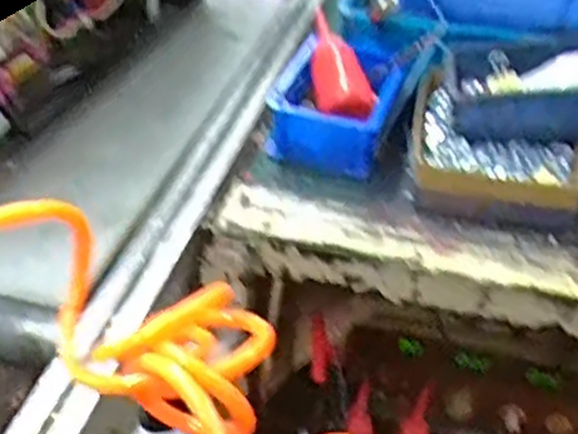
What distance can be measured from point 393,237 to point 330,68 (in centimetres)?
18.7

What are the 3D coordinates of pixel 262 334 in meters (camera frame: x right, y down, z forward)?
(-0.012, 0.055, 0.369)

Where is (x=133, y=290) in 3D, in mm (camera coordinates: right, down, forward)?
(-117, 55, 588)

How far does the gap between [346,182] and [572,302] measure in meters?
0.214

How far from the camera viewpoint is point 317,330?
2.306 feet

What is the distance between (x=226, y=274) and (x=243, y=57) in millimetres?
330

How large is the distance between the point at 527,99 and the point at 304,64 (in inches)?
8.30

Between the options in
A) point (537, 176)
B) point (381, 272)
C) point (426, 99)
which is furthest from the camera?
point (426, 99)

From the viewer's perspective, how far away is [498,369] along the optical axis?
0.938m

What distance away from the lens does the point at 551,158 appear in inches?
27.31

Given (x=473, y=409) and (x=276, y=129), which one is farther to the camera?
(x=473, y=409)

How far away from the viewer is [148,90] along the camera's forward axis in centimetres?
86.2

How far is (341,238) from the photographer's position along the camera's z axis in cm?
62.3

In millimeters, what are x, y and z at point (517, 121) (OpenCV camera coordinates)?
(212, -89, 727)

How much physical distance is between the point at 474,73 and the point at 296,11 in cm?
35.0

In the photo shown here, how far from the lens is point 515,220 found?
64.8cm

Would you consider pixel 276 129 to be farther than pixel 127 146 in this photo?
No

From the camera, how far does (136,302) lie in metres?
0.581

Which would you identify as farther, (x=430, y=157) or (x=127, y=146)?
(x=127, y=146)

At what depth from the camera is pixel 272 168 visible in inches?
27.42

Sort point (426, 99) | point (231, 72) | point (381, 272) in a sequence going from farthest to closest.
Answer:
point (231, 72)
point (426, 99)
point (381, 272)

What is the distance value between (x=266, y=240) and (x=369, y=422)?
0.365m

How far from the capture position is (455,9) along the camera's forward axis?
762mm
